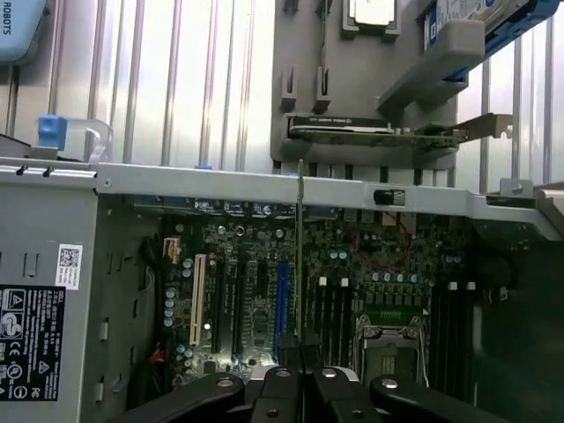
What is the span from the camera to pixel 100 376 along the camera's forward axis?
222 millimetres

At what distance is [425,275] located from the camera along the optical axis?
0.366m

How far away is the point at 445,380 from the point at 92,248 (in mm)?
359

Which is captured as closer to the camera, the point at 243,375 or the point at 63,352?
the point at 63,352

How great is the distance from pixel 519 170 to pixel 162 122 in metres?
0.414

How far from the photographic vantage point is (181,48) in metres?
0.375

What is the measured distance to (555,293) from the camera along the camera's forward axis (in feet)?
0.882

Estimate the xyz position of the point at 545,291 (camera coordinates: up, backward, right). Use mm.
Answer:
(-62, -280, 216)

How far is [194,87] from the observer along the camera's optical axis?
1.227 ft

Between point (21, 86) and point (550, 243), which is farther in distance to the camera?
point (21, 86)

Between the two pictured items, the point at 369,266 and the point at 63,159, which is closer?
the point at 63,159

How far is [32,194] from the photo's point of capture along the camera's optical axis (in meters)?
0.197

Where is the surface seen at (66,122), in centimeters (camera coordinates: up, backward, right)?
(5.7, -21.1, -13.2)

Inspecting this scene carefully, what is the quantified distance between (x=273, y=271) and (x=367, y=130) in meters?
0.163

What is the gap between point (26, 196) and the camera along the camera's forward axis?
197 millimetres

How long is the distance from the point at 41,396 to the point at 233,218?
20.6 cm

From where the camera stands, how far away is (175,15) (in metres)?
0.376

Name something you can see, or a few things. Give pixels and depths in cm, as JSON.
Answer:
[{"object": "light-blue cap", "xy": [20, 33], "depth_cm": 33.0}]
